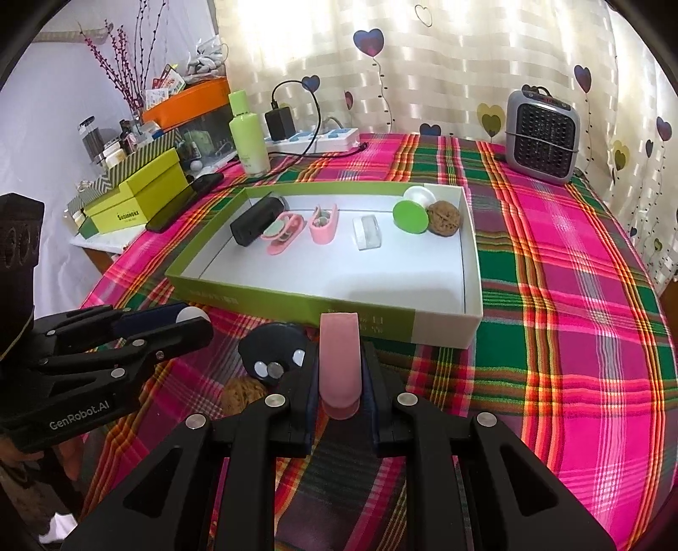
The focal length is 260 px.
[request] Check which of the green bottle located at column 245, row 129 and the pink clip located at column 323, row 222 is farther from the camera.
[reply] the green bottle
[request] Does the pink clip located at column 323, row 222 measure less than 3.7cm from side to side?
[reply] yes
